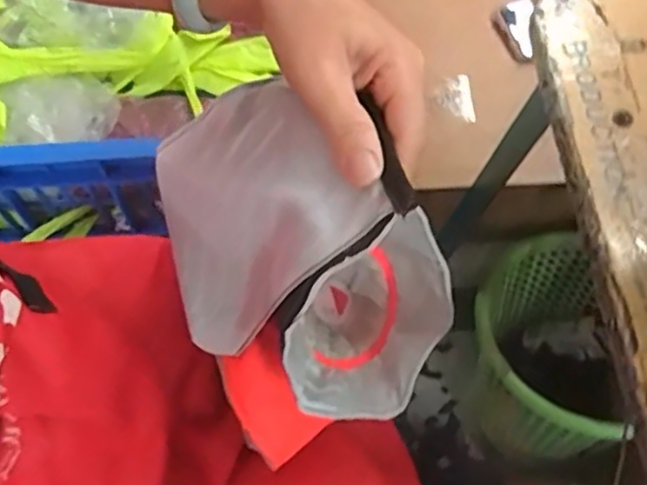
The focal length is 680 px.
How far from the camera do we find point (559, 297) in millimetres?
968

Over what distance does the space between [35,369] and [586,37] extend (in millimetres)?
422

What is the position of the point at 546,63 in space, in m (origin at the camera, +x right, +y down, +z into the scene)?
(0.146, -0.118, 0.447)

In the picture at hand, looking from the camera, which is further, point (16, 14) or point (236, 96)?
point (16, 14)

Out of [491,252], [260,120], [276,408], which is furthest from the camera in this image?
[491,252]

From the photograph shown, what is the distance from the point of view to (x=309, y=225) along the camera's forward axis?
0.325m

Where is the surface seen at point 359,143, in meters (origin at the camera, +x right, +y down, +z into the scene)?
(0.016, -0.045, 0.312)

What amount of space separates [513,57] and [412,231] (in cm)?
36.3

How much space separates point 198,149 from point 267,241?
0.072 metres

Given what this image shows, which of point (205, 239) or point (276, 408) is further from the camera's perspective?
point (276, 408)

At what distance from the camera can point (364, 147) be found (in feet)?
1.021

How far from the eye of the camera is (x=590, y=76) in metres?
0.438

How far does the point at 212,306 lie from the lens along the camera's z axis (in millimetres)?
420

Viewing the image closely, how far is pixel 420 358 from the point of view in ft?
1.619

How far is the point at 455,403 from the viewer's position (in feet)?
3.460

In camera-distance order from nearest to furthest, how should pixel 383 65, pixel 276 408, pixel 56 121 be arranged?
pixel 383 65
pixel 276 408
pixel 56 121

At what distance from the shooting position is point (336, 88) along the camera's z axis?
31.1 cm

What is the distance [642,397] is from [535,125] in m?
0.357

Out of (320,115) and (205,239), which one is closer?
(320,115)

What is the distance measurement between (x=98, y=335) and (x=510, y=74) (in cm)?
50.1

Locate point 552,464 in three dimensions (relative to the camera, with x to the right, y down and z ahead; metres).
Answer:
(0.323, 0.313, 0.971)

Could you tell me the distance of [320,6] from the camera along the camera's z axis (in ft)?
1.012
